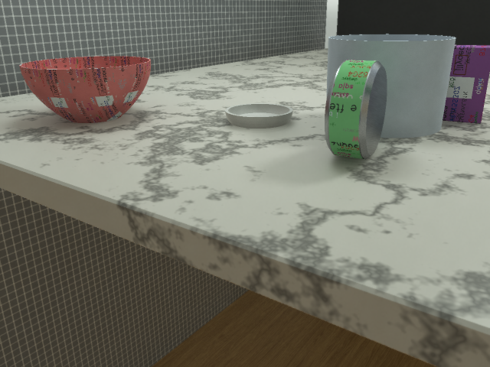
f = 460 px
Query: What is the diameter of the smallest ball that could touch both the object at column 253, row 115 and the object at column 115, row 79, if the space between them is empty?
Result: about 4.2 inches
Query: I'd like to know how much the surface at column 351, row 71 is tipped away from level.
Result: about 32°
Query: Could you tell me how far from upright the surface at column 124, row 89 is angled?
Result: about 26°
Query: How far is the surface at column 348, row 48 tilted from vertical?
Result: about 1°
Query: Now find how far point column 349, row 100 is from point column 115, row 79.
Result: about 11.0 inches
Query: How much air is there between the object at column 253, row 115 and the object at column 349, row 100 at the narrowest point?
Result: about 3.7 inches
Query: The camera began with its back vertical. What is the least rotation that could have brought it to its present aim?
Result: about 21°
